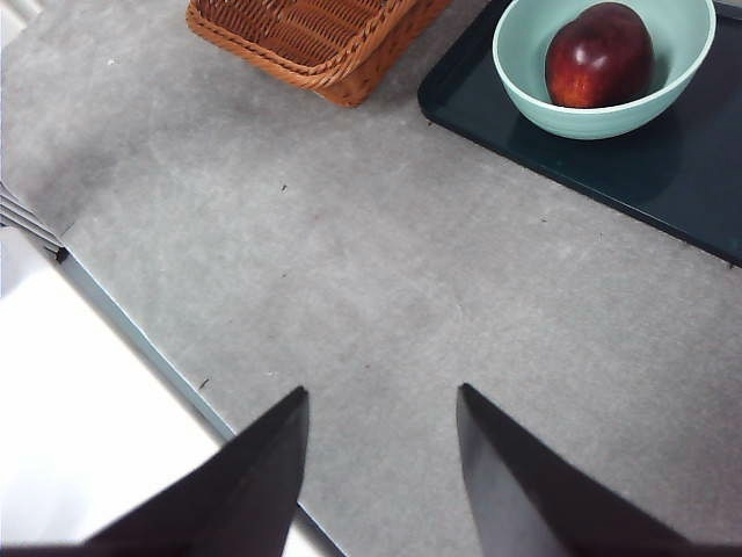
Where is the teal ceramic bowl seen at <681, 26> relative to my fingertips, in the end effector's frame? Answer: 17.8 cm right, 9.9 cm up and 23.8 cm forward.
